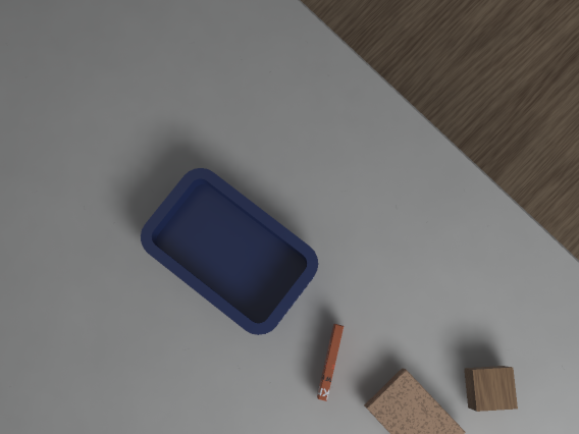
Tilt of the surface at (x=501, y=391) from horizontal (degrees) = 0 deg
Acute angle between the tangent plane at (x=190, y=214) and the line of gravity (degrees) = 90 deg
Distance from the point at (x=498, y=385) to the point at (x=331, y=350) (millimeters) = 130 mm
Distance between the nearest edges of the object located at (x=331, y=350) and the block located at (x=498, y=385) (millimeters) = 103 mm
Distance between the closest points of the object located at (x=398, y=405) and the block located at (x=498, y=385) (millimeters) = 16 mm
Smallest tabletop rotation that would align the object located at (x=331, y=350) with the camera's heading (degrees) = 12 deg
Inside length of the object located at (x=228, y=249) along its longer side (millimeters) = 114 mm
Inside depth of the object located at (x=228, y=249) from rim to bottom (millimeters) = 25 mm
